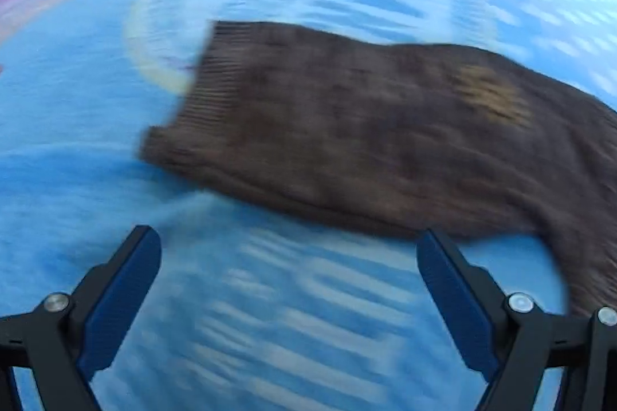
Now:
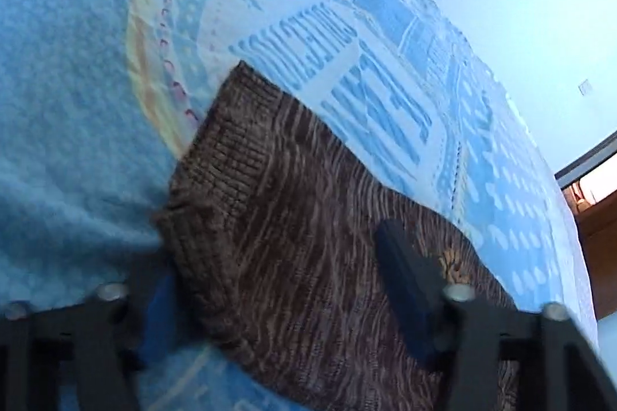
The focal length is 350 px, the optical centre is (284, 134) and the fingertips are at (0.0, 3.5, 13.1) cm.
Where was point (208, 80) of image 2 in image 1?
[195, 45]
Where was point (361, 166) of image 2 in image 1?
[348, 40]
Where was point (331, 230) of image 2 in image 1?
[320, 89]
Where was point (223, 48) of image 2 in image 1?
[202, 22]
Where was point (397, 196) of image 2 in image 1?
[397, 47]
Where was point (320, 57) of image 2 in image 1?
out of view
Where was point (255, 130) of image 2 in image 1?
[232, 54]
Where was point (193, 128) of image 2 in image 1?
[189, 74]
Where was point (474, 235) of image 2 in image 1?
[515, 51]
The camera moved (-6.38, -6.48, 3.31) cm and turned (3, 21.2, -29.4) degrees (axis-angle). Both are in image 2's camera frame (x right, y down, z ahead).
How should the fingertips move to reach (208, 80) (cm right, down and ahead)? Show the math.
Match in image 1: (195, 45)
Lens distortion: small
Without the rotation = (195, 45) rotated by (-3, -21.2, 29.4) degrees = (108, -20)
Parallax in x = 108 - 208 = -100 px
Pixels from centre = 108 - 284 = -176 px
Depth = (focal length * move right - pixels from centre * move ahead) / parallax = (350 * (-6.38) - (-176) * 3.31) / (-100) = (-2233 - (-582.56)) / (-100) = -1650.44 / (-100) = 16.5 cm
Right of the camera = (x - centre x) * depth / focal length = (208 - 284) * 16.5 / 350 = -3.6 cm
Down from the camera = (y - centre y) * depth / focal length = (80 - 134) * 16.5 / 350 = -2.5 cm
From the fingertips = (right, down, depth) - fingertips = (-3.6, -2.5, 16.5) - (0.0, 3.5, 13.1) = (-3.6, -6.0, 3.4) cm
If I closed now, would that point be between the fingertips? no
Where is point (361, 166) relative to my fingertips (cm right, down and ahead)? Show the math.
Match in image 1: (348, 40)
Lens distortion: small
Without the rotation = (348, 40) rotated by (-3, -21.2, 29.4) degrees = (255, 70)
Parallax in x = 255 - 361 = -106 px
Pixels from centre = 255 - 284 = -29 px
Depth = (focal length * move right - pixels from centre * move ahead) / parallax = (350 * (-6.38) - (-29) * 3.31) / (-106) = (-2233 - (-95.99)) / (-106) = -2137.01 / (-106) = 20.2 cm
Right of the camera = (x - centre x) * depth / focal length = (361 - 284) * 20.2 / 350 = 4.4 cm
Down from the camera = (y - centre y) * depth / focal length = (166 - 134) * 20.2 / 350 = 1.8 cm
From the fingertips = (right, down, depth) - fingertips = (4.4, 1.8, 20.2) - (0.0, 3.5, 13.1) = (4.4, -1.7, 7.1) cm
If I closed now, would that point be between the fingertips? no
